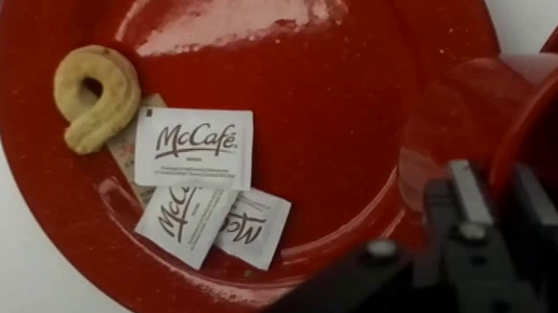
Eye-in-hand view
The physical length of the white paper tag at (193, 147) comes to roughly six centimetres.
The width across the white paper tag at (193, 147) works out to four centimetres.
